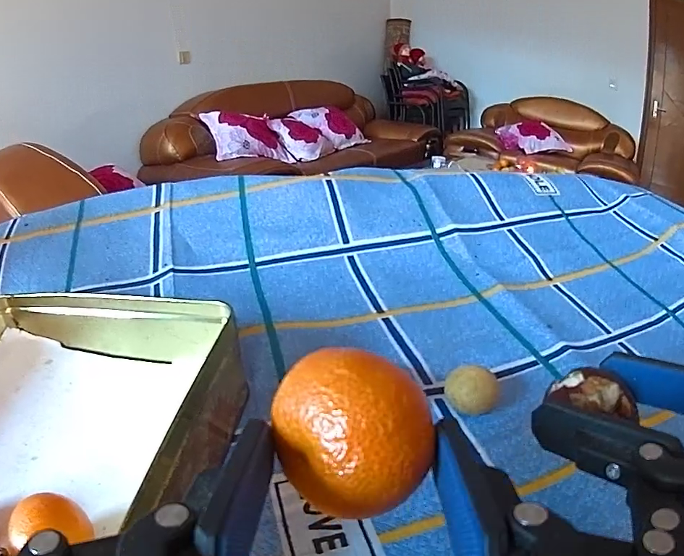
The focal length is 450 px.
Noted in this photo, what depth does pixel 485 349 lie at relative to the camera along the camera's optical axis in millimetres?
267

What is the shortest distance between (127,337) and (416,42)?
15.031ft

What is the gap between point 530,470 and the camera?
180mm

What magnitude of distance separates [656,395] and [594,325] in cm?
16.8

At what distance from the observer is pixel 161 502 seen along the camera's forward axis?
126 mm

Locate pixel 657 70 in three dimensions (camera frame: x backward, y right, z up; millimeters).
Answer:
(-2867, 2753, 1925)

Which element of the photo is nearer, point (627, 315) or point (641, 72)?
point (627, 315)

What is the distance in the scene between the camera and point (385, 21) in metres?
3.97

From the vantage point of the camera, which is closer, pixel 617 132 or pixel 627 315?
pixel 627 315

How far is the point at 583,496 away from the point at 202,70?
306.1cm

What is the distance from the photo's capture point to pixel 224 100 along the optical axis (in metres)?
2.60

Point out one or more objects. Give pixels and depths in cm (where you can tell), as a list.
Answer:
- gold tin (213, 343)
- blue checked cloth (509, 258): 36.2 cm

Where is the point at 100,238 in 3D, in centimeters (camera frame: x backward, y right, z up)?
(-34.0, -20.6, 3.8)

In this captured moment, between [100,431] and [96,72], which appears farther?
[96,72]

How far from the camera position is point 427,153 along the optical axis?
3311mm

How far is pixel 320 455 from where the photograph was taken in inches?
3.87

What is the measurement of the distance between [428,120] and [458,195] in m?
3.59

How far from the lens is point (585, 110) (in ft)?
10.22
